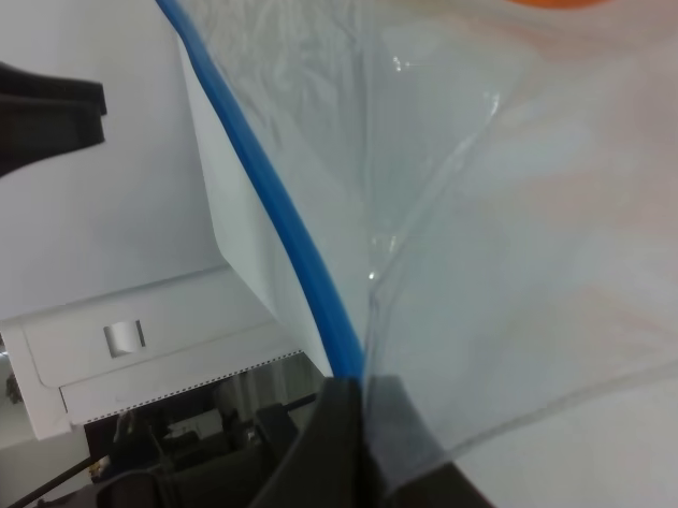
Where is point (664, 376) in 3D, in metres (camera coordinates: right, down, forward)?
(0.114, 0.043, 0.229)

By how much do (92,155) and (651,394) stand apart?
0.65m

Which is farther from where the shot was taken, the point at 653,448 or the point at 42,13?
the point at 42,13

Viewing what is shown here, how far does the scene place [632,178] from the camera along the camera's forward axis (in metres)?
0.22

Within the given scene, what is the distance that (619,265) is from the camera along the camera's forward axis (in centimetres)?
24.0

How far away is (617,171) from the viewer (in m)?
0.23

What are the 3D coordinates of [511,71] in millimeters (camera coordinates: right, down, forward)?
(70, -74, 265)

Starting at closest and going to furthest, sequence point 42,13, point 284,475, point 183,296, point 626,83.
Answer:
point 284,475 → point 626,83 → point 42,13 → point 183,296

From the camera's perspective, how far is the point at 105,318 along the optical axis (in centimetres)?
97.6

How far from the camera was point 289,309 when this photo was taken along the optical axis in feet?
1.90

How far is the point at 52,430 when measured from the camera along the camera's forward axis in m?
1.05

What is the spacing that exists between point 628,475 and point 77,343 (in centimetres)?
89.1

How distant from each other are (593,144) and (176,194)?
626 mm

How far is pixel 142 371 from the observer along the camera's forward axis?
105.5cm

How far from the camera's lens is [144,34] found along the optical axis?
0.68 metres

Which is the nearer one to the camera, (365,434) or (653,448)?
(365,434)

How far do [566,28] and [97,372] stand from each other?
95.3 cm
